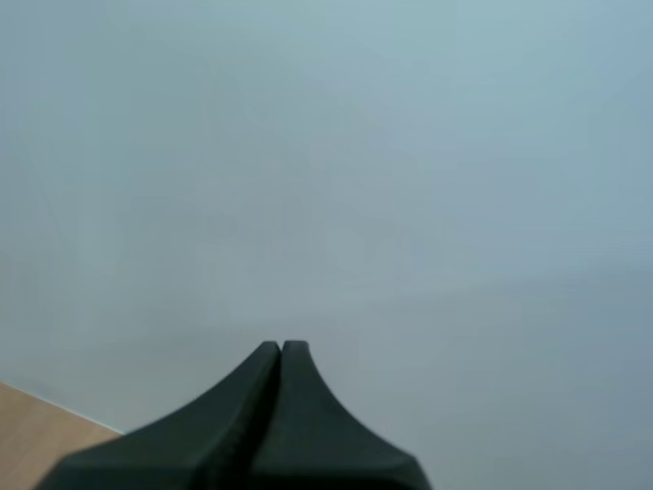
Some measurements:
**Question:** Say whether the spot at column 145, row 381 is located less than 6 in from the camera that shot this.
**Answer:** no

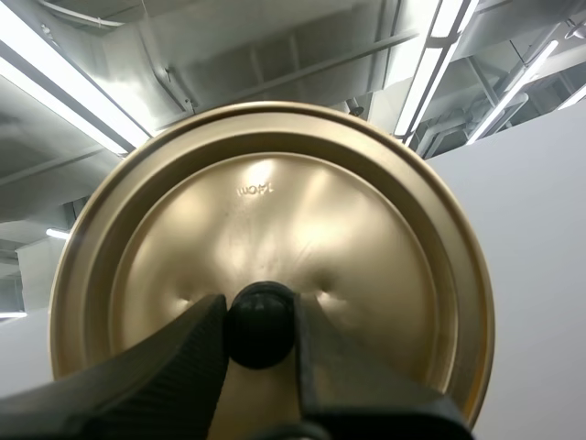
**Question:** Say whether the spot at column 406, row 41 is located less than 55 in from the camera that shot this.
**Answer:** no

